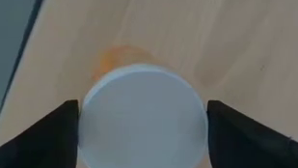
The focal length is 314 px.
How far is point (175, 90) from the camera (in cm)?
10.1
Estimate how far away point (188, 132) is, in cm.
10.3
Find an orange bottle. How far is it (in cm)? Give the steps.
Position in the image: (144, 124)
Edges: (83, 99), (206, 151)
Apparent size = √((206 - 83)² + (151 - 99)²) = 134 px
Physical size ≈ 4.4 cm
Distance from the camera = focal length × physical size / apparent size = 314 × 4.4 / 134 = 10.3 cm
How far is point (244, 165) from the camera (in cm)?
8.0
